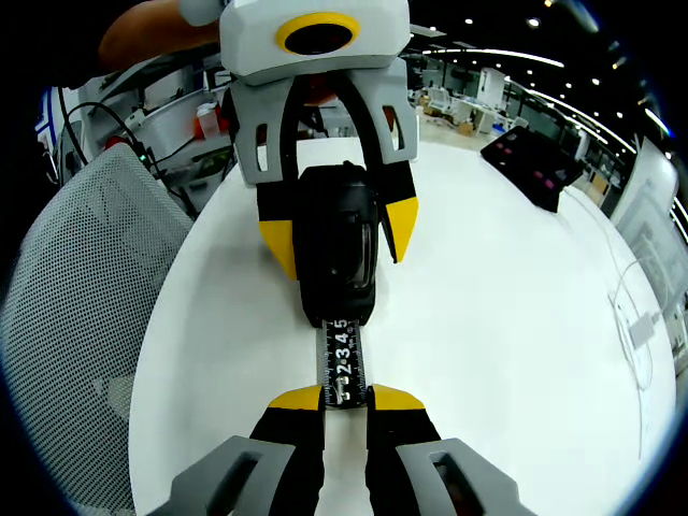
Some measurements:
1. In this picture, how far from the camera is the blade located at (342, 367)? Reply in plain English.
Roughly 121 mm from the viewpoint.
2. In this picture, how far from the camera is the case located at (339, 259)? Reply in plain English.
Roughly 114 mm from the viewpoint.
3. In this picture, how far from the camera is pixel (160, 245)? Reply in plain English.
Roughly 202 mm from the viewpoint.
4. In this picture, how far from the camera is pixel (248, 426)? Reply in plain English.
Roughly 110 mm from the viewpoint.
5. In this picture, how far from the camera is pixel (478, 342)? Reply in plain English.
Roughly 147 mm from the viewpoint.
